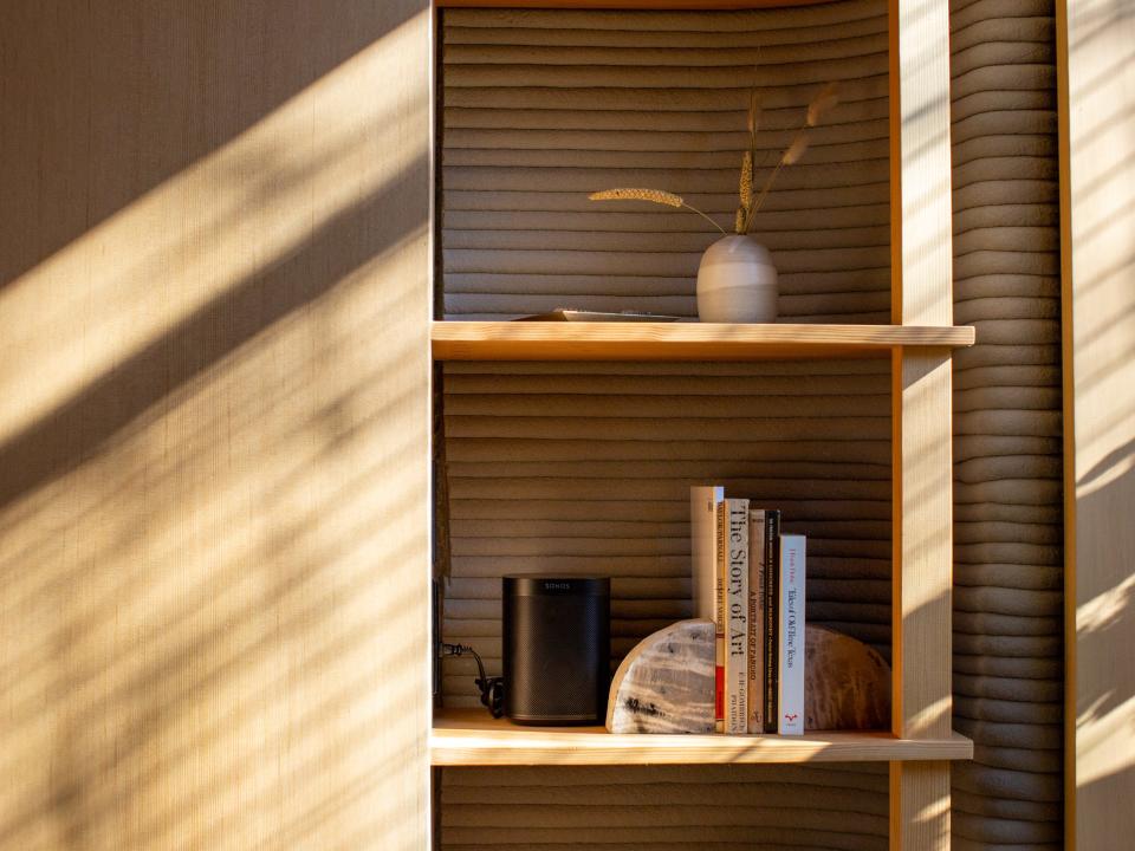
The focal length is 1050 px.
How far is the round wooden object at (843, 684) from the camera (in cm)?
138.7
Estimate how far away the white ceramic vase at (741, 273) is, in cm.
138.5
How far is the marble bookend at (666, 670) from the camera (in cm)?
135.7
